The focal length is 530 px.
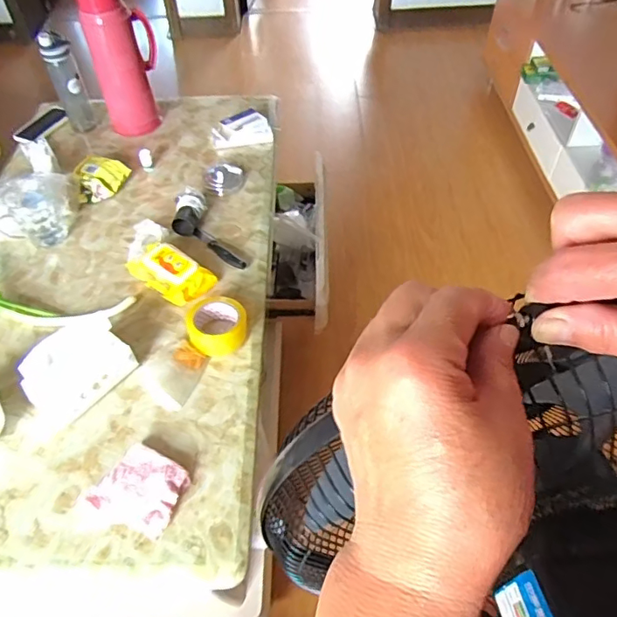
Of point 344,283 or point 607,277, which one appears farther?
point 344,283

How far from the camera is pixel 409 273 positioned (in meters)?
1.82

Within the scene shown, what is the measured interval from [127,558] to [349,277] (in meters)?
1.13

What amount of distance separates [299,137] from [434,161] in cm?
54.4

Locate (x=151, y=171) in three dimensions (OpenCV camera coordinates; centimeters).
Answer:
(-38.4, -33.4, 129.0)

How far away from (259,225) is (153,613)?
796 mm

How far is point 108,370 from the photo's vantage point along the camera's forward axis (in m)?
0.88

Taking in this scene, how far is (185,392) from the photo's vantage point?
901 mm

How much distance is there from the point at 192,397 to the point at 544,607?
67.4cm

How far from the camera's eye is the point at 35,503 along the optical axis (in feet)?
2.60

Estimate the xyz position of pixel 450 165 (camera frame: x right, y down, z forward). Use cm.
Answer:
(55.4, -55.7, 205.7)

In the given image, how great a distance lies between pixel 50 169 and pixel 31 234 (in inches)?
8.56

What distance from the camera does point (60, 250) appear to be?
114.6cm

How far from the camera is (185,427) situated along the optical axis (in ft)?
2.82

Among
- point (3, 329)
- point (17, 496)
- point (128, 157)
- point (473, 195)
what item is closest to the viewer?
point (17, 496)

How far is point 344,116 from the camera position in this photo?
7.246 ft

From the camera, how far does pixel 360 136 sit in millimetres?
2179

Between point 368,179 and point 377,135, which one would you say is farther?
point 377,135

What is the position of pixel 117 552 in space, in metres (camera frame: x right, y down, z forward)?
(-0.270, 0.345, 0.745)

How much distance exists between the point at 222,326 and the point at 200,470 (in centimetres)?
28.3

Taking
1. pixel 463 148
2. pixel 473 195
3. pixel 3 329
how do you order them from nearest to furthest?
1. pixel 3 329
2. pixel 473 195
3. pixel 463 148

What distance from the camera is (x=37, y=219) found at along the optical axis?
1.10 metres

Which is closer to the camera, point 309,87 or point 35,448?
point 35,448
